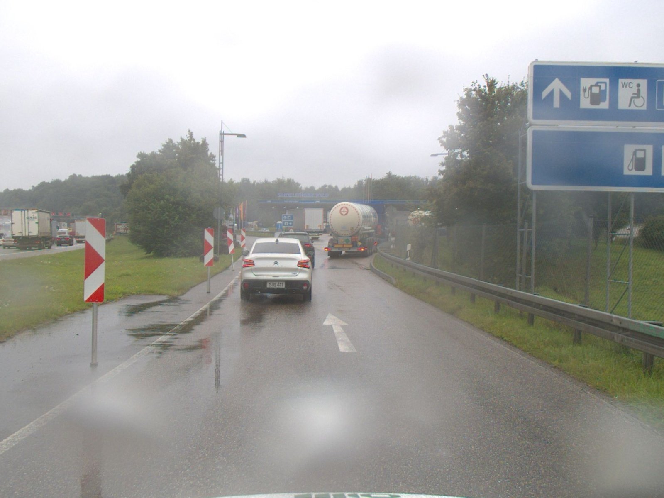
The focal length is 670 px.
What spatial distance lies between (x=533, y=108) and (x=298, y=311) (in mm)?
6559

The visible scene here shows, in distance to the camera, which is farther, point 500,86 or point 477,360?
point 500,86

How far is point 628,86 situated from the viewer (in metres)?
14.2

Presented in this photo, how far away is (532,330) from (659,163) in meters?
5.72

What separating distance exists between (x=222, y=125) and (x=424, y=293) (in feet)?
23.5

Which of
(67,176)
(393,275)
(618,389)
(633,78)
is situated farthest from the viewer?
(393,275)

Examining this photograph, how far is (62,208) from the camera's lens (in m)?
8.05

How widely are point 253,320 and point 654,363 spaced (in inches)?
367

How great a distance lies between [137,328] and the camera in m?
8.24

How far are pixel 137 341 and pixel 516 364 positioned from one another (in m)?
4.77

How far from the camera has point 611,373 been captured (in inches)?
311

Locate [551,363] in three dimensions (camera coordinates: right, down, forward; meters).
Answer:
(2.84, 1.41, 8.79)

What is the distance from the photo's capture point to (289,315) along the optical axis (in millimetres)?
15479

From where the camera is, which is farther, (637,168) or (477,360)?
(637,168)

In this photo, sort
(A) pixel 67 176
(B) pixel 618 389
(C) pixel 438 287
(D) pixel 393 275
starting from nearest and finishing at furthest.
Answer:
(B) pixel 618 389
(A) pixel 67 176
(C) pixel 438 287
(D) pixel 393 275

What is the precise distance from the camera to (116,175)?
26.8 ft

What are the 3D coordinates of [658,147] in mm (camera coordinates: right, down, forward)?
(6828, -2022, 14216)

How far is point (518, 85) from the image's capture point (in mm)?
14199

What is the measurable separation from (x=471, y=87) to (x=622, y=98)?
3.10 m

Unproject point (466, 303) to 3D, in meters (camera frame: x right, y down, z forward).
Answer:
(3.08, 1.19, 15.48)

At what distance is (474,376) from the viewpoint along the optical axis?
7.97m

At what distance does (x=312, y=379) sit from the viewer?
7.71m

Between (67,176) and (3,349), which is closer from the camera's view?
(67,176)
